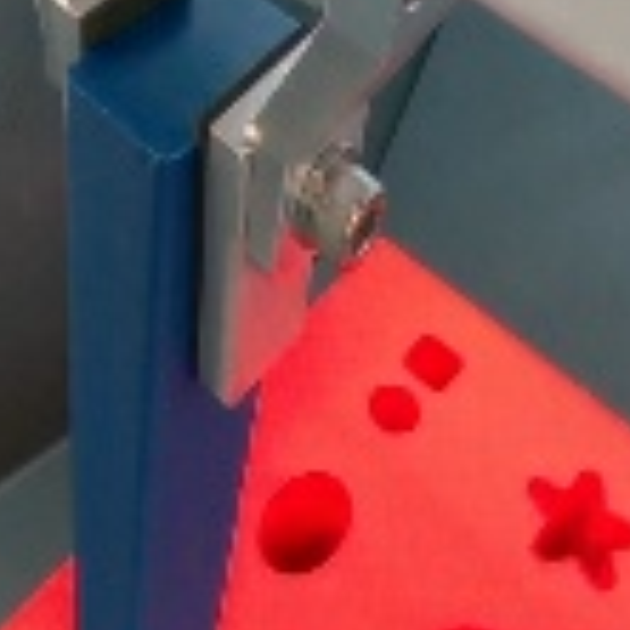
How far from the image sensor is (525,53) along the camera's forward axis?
1.415 ft

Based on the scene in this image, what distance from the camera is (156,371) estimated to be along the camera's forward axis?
0.138 meters

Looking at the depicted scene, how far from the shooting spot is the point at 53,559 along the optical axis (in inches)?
13.25

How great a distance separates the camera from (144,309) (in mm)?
131

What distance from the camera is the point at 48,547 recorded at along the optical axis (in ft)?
1.111

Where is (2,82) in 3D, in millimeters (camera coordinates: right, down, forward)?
(-111, -63, 311)

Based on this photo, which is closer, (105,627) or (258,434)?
(105,627)

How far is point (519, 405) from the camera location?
0.345 meters

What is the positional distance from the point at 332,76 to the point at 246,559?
0.648 ft

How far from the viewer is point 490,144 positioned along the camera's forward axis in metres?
0.433

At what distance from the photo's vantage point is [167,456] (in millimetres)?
153

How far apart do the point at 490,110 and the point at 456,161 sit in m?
0.022

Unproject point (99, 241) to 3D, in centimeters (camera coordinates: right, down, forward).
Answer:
(-3.2, -0.8, 13.1)

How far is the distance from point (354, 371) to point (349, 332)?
0.052 feet

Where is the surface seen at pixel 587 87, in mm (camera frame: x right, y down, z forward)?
(113, -71, 415)

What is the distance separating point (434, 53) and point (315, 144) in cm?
35.1

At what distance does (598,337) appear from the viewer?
1.308 feet

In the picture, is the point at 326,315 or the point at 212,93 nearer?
the point at 212,93

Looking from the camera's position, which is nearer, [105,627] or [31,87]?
[105,627]

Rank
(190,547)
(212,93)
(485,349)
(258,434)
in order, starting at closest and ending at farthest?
(212,93), (190,547), (258,434), (485,349)

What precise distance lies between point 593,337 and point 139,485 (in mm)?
287

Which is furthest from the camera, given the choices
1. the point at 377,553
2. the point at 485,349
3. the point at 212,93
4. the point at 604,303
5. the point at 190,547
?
the point at 604,303

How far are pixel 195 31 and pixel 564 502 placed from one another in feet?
0.787
